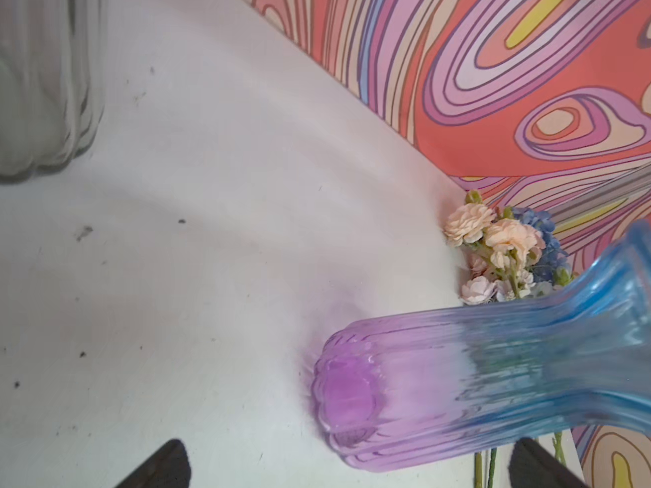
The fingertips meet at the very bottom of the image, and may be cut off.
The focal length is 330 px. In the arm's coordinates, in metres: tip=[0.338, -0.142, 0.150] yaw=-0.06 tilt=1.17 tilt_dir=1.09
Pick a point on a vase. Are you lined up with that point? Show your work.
Vase: pixel (434, 385)
Spot straight below the gripper: (164, 471)
Gap right in the picture ≈ 0.098 m
Gap up in the picture ≈ 0.040 m
Picture right, in the arm's axes = (cos(yaw), sin(yaw)) = (cos(-0.06), sin(-0.06)) = (0.998, -0.060)
Picture up, in the arm's axes = (-sin(yaw), cos(yaw)) = (0.060, 0.998)
Move = gap right × picture right + gap up × picture up = 0.098 × (0.998, -0.060) + 0.040 × (0.060, 0.998) = (0.100, 0.034) m
Goal = tip + move = (0.338, -0.142) + (0.100, 0.034) = (0.438, -0.108) m
Length of the move = √(0.100² + 0.034²) = 0.106 m
Lined up (within 0.02 m)? 0.106 ≥ 0.02, so no
